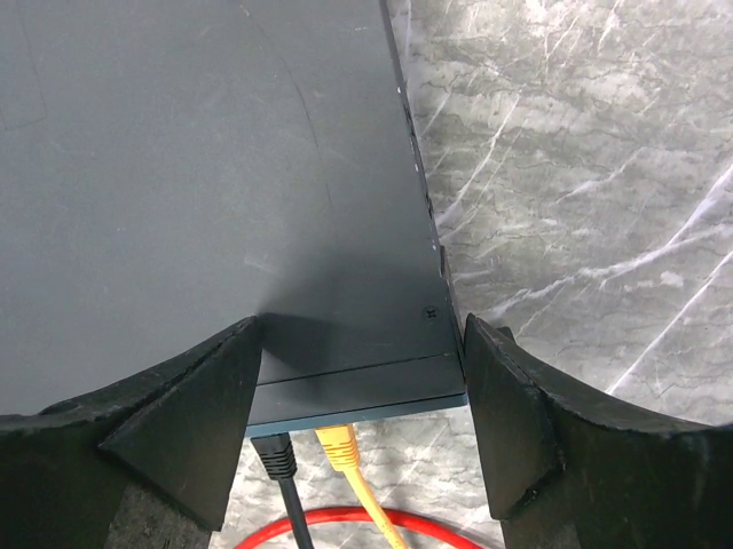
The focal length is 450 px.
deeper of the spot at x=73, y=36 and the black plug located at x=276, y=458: black plug located at x=276, y=458
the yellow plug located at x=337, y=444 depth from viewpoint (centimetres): 17.6
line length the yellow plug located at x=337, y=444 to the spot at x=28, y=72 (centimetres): 16.3
